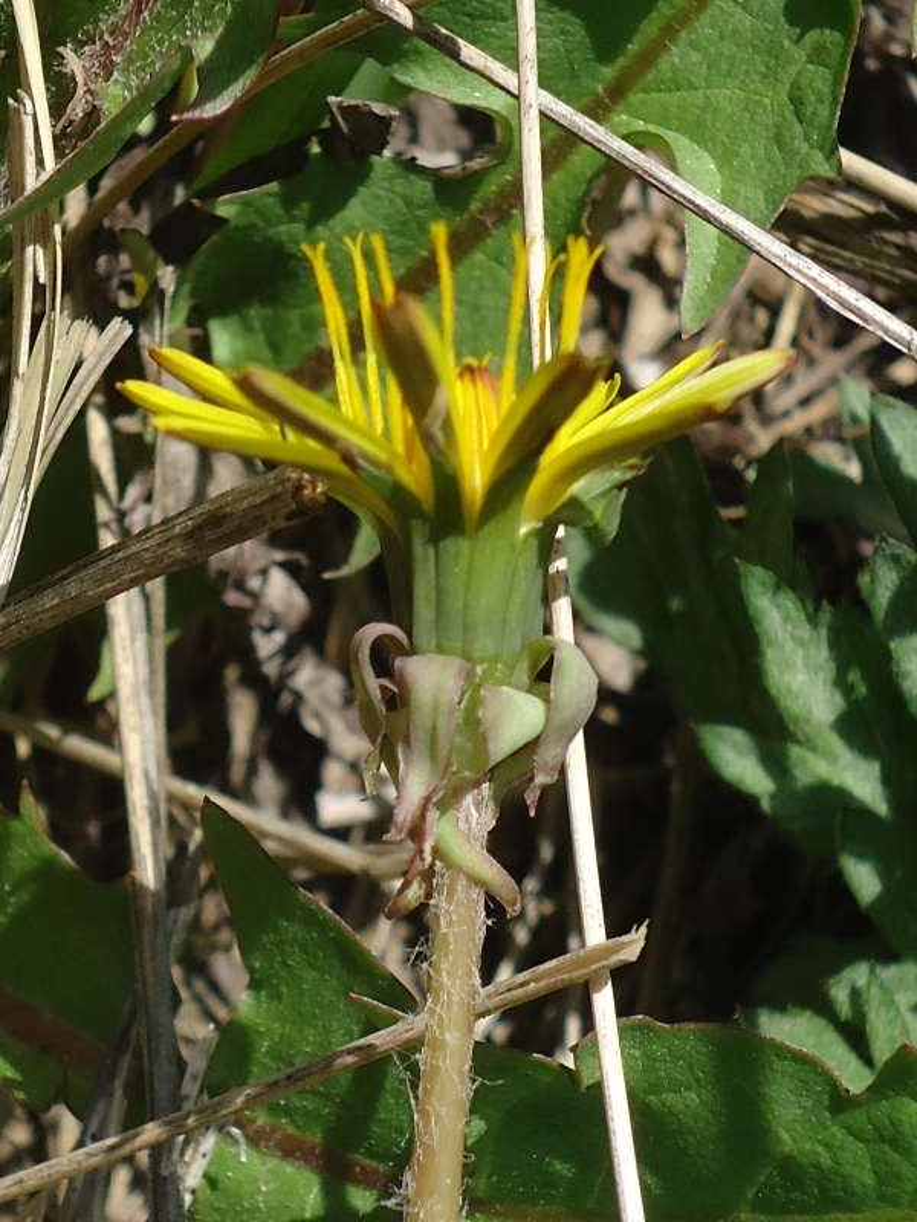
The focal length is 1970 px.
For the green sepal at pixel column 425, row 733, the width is 0.1 inches.
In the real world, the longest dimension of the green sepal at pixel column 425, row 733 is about 0.4 inches.
